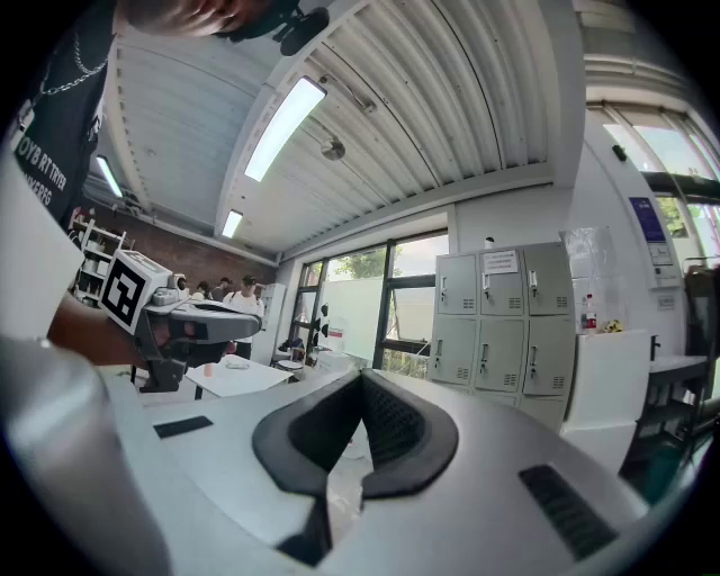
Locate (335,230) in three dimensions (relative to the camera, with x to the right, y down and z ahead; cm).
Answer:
(-47.4, -101.4, 299.6)

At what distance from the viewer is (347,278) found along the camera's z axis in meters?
3.19

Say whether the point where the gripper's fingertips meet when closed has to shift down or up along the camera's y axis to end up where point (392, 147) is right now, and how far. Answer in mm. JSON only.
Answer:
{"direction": "up", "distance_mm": 1419}

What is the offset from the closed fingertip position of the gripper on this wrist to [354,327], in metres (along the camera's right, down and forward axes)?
(-0.105, 0.637, 2.607)

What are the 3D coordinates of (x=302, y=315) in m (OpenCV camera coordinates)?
(-1.439, 0.723, 3.933)

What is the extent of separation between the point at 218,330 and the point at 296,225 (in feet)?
11.10

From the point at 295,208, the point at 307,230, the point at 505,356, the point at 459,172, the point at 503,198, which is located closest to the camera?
the point at 505,356

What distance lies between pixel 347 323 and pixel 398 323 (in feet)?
2.30

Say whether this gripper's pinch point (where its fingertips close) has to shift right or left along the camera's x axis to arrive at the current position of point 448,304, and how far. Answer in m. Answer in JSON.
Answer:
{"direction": "right", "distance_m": 0.610}

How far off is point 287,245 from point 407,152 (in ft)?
11.94

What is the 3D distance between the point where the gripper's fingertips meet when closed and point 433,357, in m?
1.16

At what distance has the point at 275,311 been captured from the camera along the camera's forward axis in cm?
371.6

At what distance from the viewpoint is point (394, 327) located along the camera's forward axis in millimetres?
2281

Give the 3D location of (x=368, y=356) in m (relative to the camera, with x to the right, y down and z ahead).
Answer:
(0.098, 1.041, 2.397)

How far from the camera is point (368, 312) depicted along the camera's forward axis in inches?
102.51

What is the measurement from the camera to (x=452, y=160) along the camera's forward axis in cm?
137.3

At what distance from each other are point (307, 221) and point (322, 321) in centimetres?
197.6

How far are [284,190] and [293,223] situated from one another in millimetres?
934

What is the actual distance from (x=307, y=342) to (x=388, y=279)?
2159 mm

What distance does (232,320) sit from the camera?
17.6 cm

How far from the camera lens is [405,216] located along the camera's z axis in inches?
84.05

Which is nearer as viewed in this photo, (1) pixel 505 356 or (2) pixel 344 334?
(1) pixel 505 356

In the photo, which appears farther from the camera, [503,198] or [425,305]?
[425,305]

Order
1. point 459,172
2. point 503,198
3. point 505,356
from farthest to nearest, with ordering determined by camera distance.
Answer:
point 459,172 > point 503,198 > point 505,356

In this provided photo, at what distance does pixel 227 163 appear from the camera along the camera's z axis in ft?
5.28

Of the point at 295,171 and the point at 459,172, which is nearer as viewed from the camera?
the point at 459,172

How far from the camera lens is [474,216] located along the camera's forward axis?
1539 millimetres
